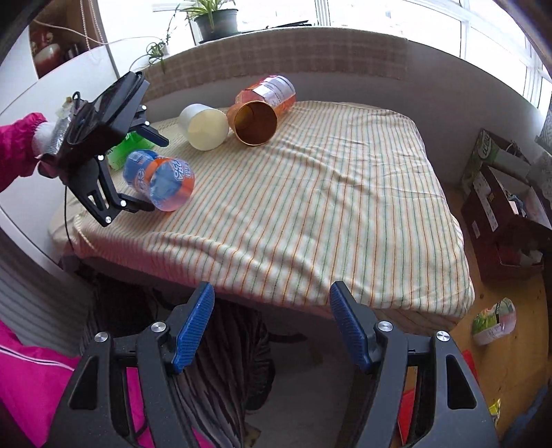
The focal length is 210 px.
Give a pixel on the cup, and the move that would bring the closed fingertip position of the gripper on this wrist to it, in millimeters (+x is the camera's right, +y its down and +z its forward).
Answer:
(160,181), offset (-129, -92, 86)

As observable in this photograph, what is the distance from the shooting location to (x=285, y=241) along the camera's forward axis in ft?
0.649

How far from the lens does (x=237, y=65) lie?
448mm

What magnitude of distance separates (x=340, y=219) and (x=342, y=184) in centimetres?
5.3

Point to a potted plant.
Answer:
(216,20)

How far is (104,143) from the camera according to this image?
122 millimetres

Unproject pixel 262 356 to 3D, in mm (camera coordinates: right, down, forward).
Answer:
(-18, 228, 335)

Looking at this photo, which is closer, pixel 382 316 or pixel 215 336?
pixel 382 316

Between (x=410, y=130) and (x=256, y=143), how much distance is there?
289mm

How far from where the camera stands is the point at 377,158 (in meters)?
0.260

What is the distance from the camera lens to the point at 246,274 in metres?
0.182

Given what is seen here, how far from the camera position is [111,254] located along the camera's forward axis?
0.834 ft

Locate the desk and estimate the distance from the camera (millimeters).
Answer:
[328, 206], 217 millimeters

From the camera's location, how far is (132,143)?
35.3 centimetres

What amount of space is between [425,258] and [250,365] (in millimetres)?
287

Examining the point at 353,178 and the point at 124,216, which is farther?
the point at 124,216

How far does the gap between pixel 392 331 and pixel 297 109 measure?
43.1cm

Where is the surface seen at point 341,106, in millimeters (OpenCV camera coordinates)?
(143, -257, 371)

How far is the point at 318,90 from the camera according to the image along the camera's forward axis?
18.23 inches

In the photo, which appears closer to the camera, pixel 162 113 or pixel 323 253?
pixel 323 253
